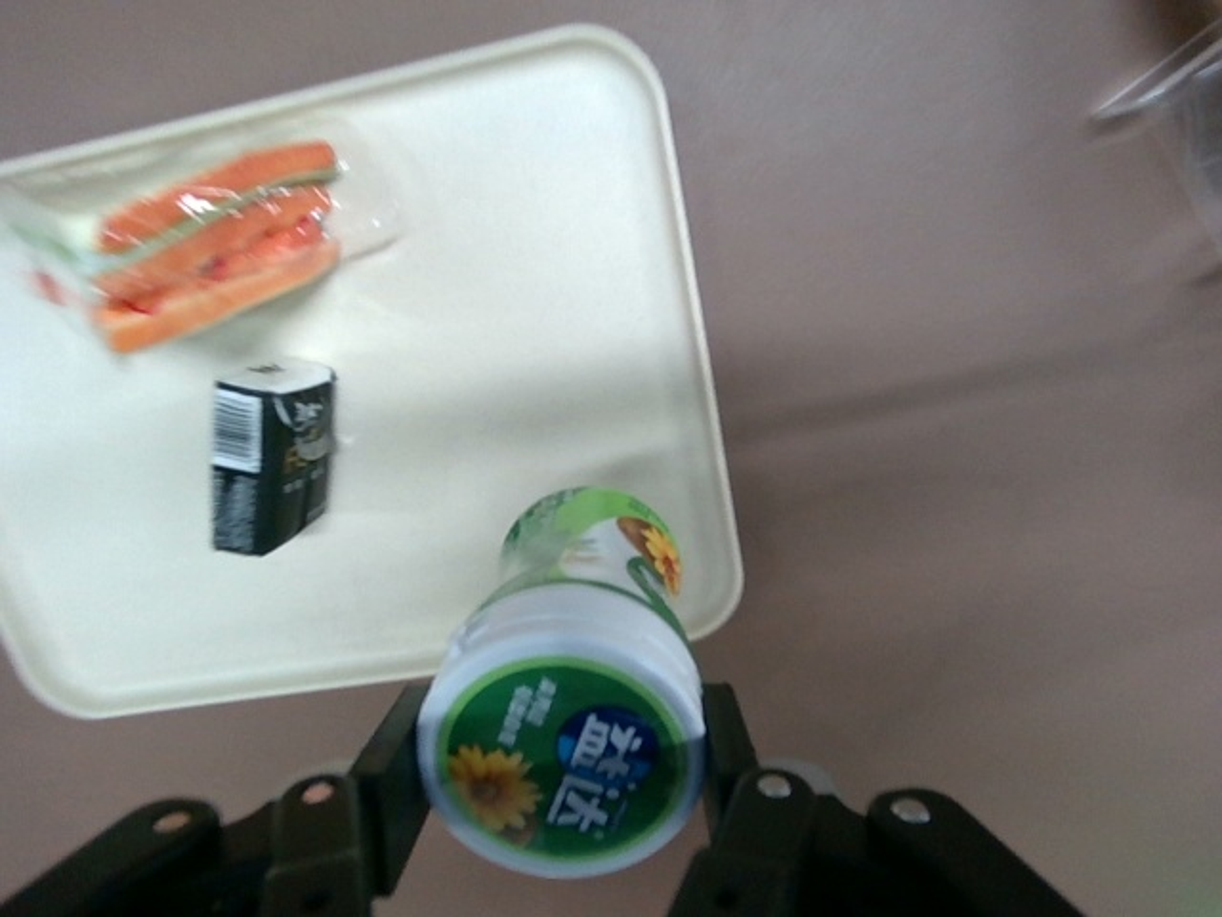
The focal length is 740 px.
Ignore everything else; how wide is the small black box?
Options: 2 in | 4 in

2 in

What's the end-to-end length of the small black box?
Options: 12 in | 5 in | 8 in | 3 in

3 in

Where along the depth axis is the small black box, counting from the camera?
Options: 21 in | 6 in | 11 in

11 in

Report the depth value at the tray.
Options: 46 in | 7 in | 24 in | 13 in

13 in

